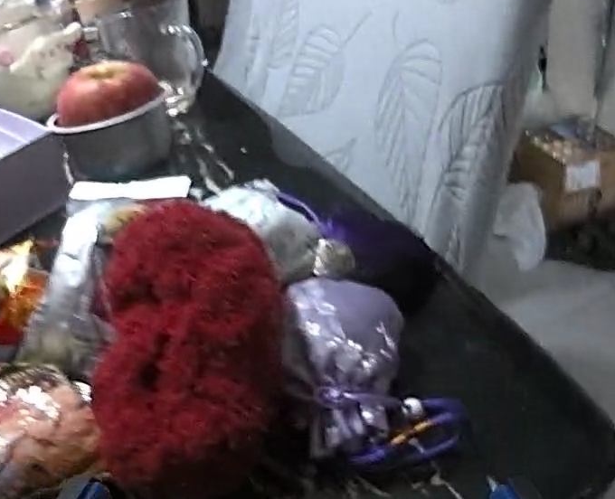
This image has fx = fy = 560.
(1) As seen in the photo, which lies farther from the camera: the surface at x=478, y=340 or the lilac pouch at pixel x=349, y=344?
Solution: The surface at x=478, y=340 is further.
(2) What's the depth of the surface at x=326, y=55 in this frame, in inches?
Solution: The surface at x=326, y=55 sits about 22.8 inches away.
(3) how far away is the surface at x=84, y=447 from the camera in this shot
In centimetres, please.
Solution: About 18.0 centimetres.
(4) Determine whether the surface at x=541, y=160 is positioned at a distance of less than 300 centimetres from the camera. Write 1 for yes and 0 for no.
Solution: 1
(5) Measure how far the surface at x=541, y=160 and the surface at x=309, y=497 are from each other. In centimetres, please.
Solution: Somewhere around 148.6 centimetres.
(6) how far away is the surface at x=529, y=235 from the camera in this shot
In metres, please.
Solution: 1.438 metres from the camera.
